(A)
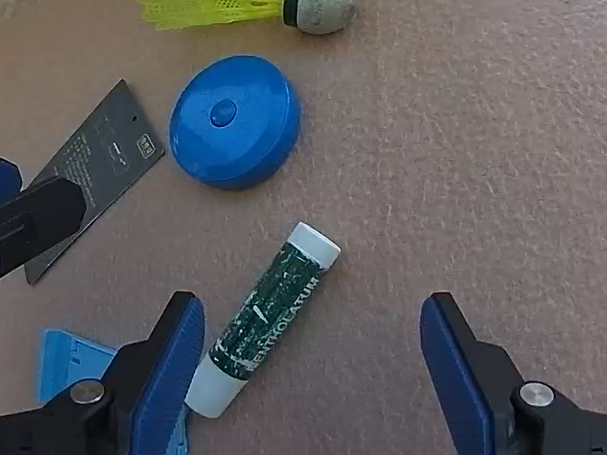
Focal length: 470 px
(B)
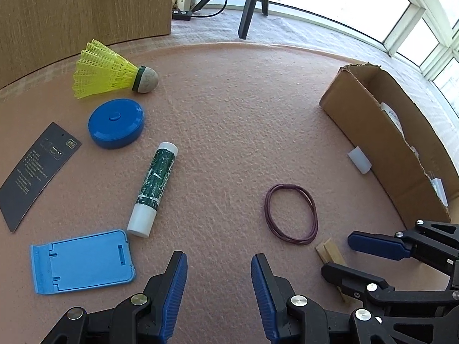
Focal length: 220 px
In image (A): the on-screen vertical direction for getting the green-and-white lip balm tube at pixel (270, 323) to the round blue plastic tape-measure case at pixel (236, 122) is up
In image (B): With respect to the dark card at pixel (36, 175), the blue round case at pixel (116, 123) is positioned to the right in the frame.
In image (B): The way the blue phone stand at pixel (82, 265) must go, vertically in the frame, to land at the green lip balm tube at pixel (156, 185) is up.
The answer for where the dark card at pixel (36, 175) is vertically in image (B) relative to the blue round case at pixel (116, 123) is down.
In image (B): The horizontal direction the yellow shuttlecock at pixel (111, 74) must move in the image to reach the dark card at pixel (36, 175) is left.
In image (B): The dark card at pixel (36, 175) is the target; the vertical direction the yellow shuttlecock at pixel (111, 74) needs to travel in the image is down.
